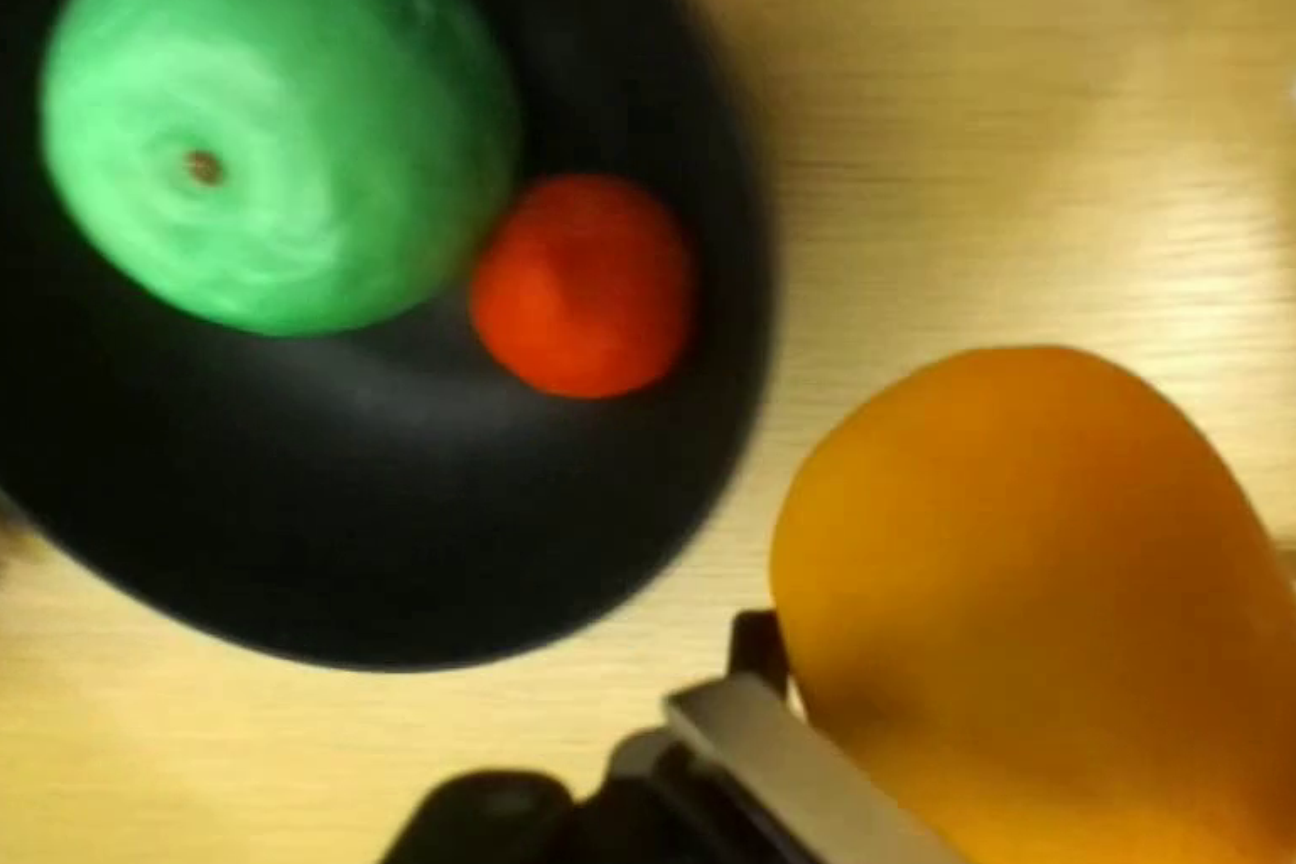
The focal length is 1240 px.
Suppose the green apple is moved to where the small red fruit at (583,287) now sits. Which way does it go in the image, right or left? Right
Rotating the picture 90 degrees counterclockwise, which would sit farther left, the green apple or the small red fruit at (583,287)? The green apple
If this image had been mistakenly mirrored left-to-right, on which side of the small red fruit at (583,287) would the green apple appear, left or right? Right
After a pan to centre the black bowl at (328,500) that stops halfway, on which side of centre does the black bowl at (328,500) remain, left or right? Left
